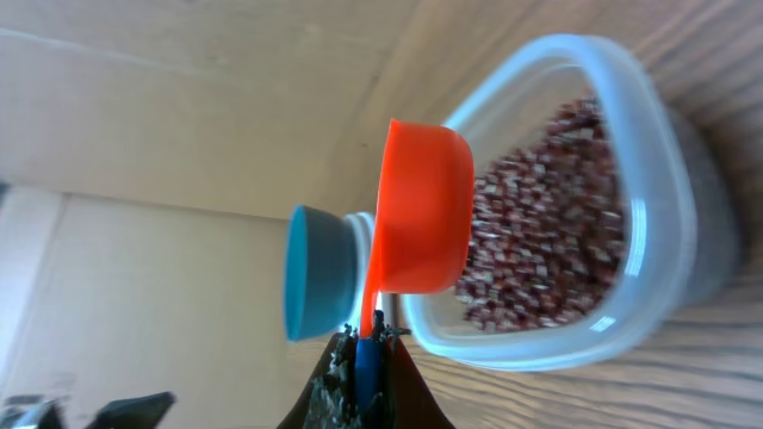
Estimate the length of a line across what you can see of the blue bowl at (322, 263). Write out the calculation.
Actual span ≈ 13.6 cm
Opposite edges: (315, 335), (326, 214)
Span in pixels = sqrt((326 - 315)^2 + (335 - 214)^2) = 121 px
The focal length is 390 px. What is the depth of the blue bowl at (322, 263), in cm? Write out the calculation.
Depth = focal length * actual span / span in pixels = 390 * 13.6 / 121 = 43.8 cm
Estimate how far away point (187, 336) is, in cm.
107.5
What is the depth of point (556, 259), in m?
0.162
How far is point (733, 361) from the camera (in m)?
0.140
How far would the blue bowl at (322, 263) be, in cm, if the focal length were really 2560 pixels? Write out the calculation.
Depth = focal length * actual span / span in pixels = 2560 * 13.6 / 121 = 287.7 cm
